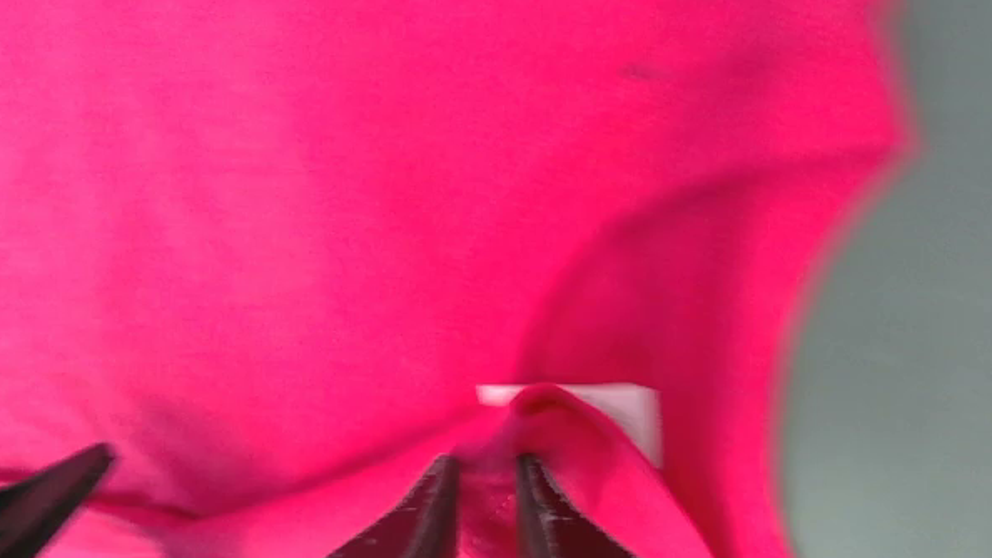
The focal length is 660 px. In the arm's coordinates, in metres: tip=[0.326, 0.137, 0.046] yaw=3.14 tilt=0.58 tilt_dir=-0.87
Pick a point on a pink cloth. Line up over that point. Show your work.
Pink cloth: at (286, 209)
Spot straight below the gripper: (517, 428)
Offset right in the image ≈ -0.072 m
Offset up in the image ≈ 0.047 m
Image right, in the arm's axes = (cos(yaw), sin(yaw)) = (cos(3.14), sin(3.14)) = (-1.000, 0.002)
Image up, in the arm's axes = (-sin(yaw), cos(yaw)) = (-0.002, -1.000)
Move = offset right × image right + offset up × image up = -0.072 × (-1.000, 0.002) + 0.047 × (-0.002, -1.000) = (0.072, -0.047) m
Goal = tip + move = (0.326, 0.137) + (0.072, -0.047) = (0.398, 0.090) m
Distance to move = √(0.072² + (-0.047)²) = 0.086 m
Lined up before moving (within 0.02 m)? 0.086 ≥ 0.02, so no
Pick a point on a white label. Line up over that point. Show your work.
White label: at (630, 405)
Spot straight below the gripper: (517, 428)
Offset right in the image ≈ 0.026 m
Offset up in the image ≈ 0.007 m
Image right, in the arm's axes = (cos(yaw), sin(yaw)) = (cos(3.14), sin(3.14)) = (-1.000, 0.002)
Image up, in the arm's axes = (-sin(yaw), cos(yaw)) = (-0.002, -1.000)
Move = offset right × image right + offset up × image up = 0.026 × (-1.000, 0.002) + 0.007 × (-0.002, -1.000) = (-0.026, -0.007) m
Goal = tip + move = (0.326, 0.137) + (-0.026, -0.007) = (0.300, 0.130) m
Distance to move = √((-0.026)² + (-0.007)²) = 0.027 m
Lined up before moving (within 0.02 m)? 0.027 ≥ 0.02, so no
